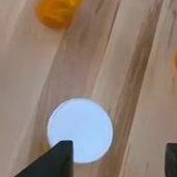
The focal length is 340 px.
Query: Work out how far the surface at x=146, y=87 is from the surface at x=150, y=153. Measure in inches. Answer in JSON.
Result: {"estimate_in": 2.5}
Query: Please estimate how far the orange bottle at x=82, y=129 lies from the surface at x=36, y=60. Measure in inches. Answer in JSON.
Result: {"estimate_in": 4.2}
Query: Estimate depth: the orange bottle at x=82, y=129. Measure in inches. Answer in JSON.
Result: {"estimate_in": 8.9}
Query: camera to the surface at x=128, y=8 distance pls
Measure in inches. Answer in JSON.
Result: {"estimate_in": 13.9}
Query: Is distance camera to the surface at x=156, y=152 smaller than 9.6 inches? Answer in JSON.
Result: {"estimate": false}
Query: What is the distance between the camera and the surface at x=36, y=60? Measure in inches. Answer in JSON.
Result: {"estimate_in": 12.1}
Query: Find out if the surface at x=150, y=153 is farther than 20 inches from the camera
Answer in JSON.
Result: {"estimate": false}
Query: What depth does the camera see the surface at x=110, y=95 at? Measure in inches. Answer in JSON.
Result: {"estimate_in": 12.4}
